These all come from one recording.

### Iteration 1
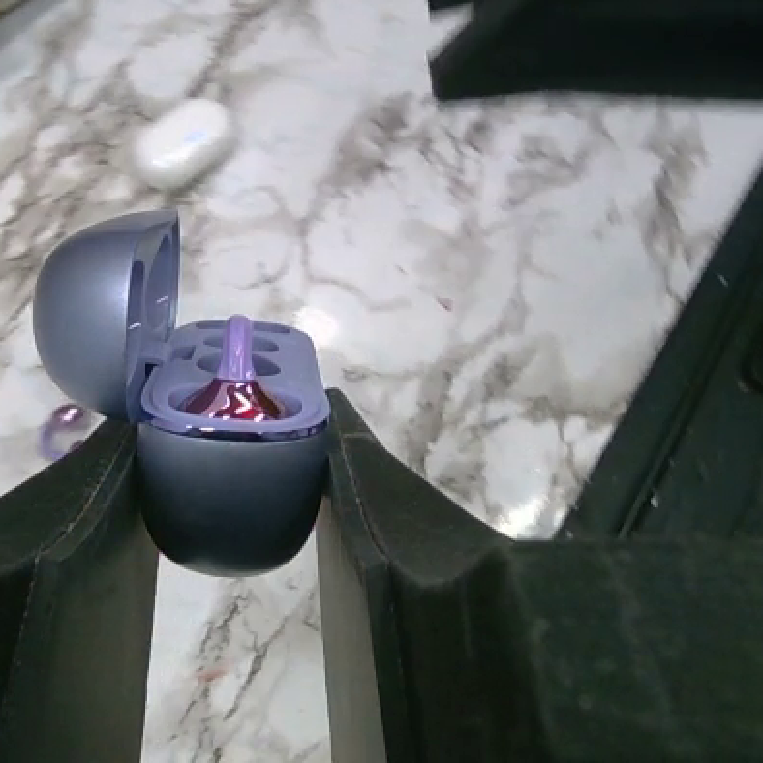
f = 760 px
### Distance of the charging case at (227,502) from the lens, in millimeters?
89 mm

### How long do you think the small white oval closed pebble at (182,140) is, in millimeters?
65 mm

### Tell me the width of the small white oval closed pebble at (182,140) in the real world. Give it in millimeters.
41 mm


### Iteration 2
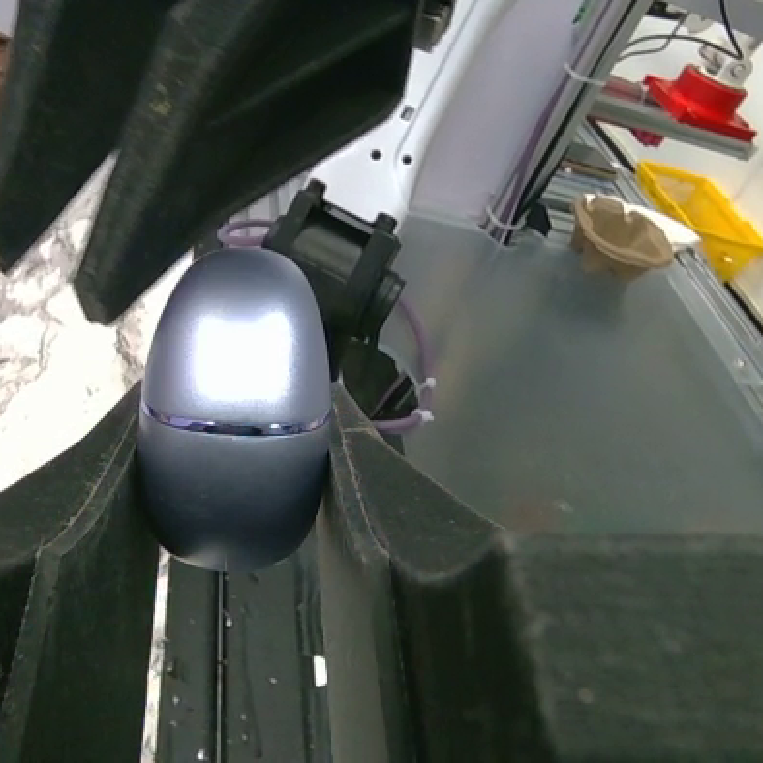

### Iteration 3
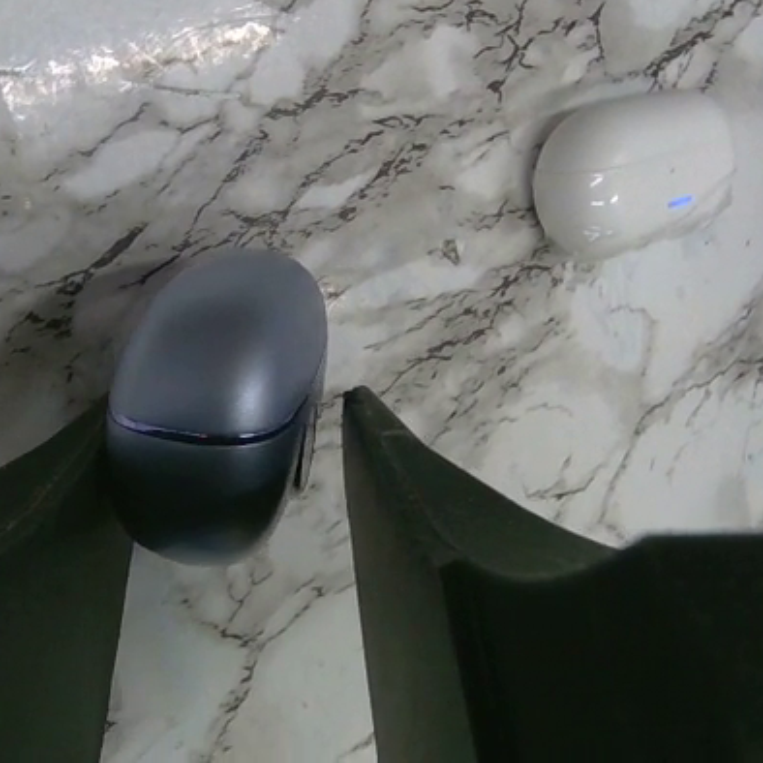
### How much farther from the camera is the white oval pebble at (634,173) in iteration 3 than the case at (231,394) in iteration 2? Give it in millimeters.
77 mm

